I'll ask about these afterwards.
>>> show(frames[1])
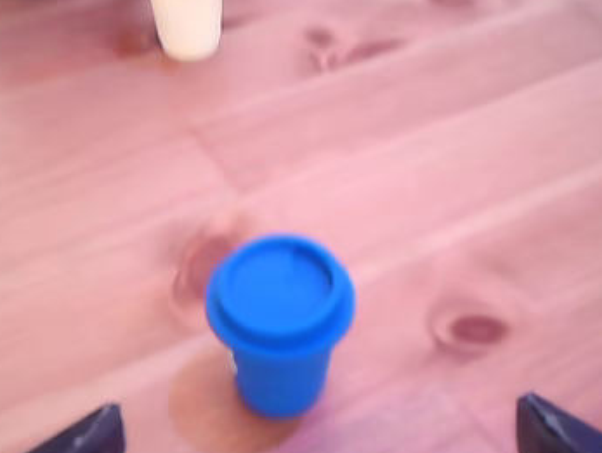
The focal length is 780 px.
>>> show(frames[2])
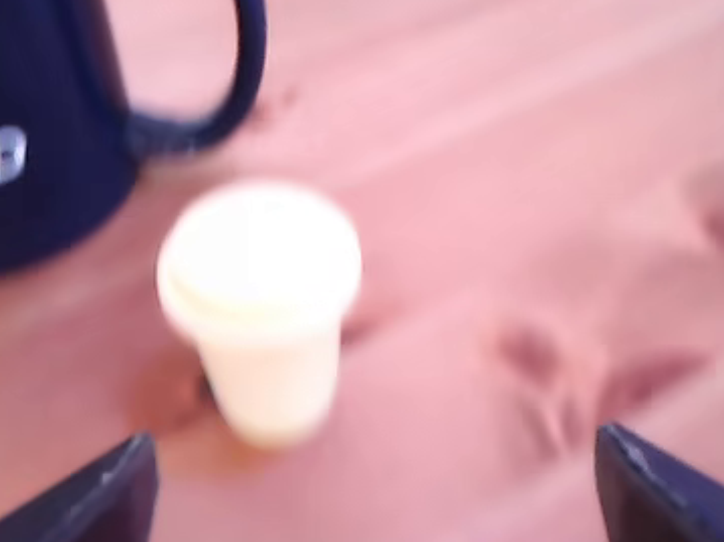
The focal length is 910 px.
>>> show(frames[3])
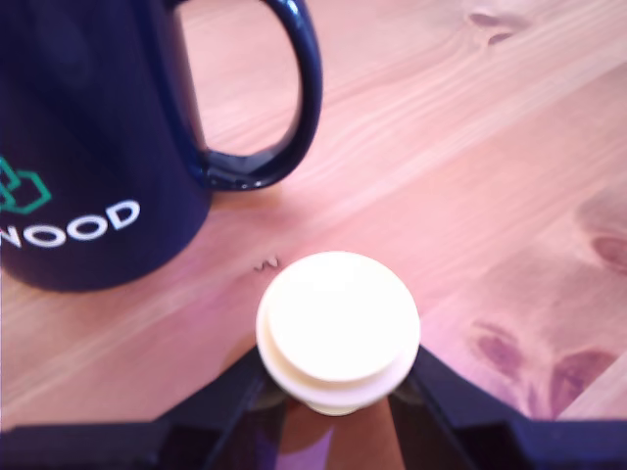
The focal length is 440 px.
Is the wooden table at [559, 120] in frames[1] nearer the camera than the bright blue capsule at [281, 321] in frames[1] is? no
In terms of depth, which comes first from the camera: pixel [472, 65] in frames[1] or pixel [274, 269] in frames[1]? Pixel [274, 269] in frames[1], by the look of it.
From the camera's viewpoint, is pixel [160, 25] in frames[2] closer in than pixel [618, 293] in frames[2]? no
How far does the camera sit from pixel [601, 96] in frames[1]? Somewhere near 12.3 inches.
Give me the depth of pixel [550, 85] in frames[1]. 12.5 inches or so.
